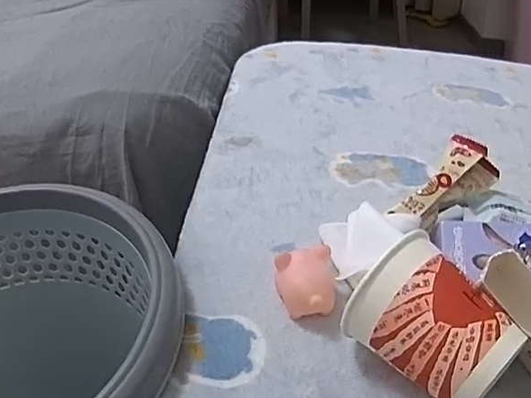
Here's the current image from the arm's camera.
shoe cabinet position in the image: not found
